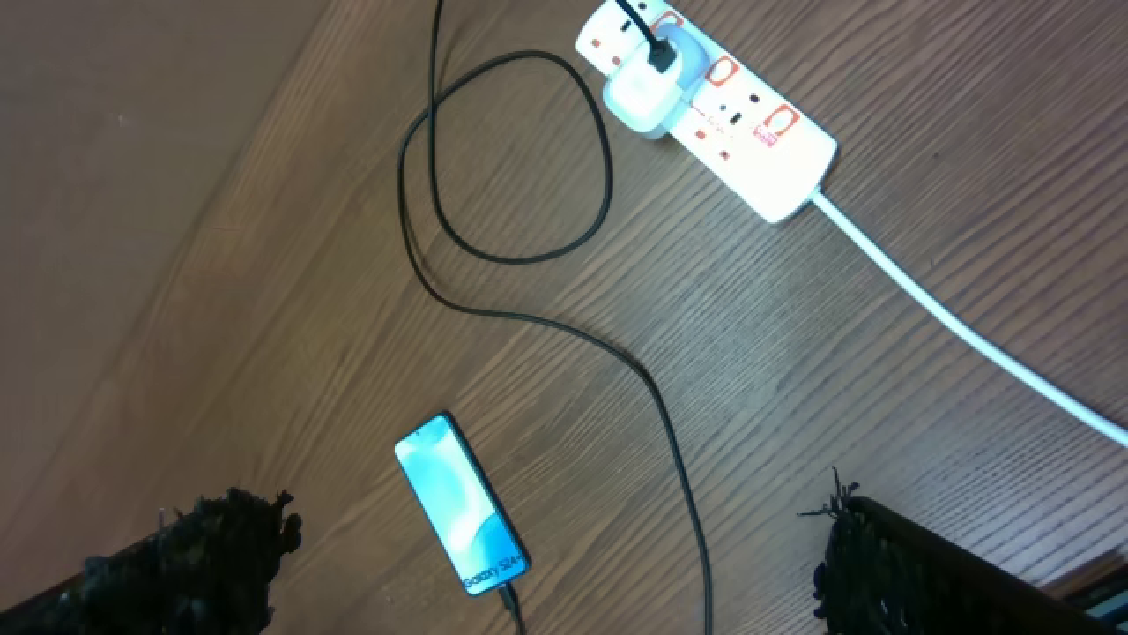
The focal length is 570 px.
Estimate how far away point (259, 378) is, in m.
0.63
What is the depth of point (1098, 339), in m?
0.33
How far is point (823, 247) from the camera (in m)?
0.39
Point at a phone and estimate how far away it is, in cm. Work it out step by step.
Location: (445, 475)
Edges: (419, 426), (502, 584)
Apparent span = √((502 − 419)² + (584 − 426)²) = 178 px
Physical span ≈ 15.9 cm
Depth = focal length × physical span ÷ apparent span = 570 × 15.9 ÷ 178 = 50.9 cm
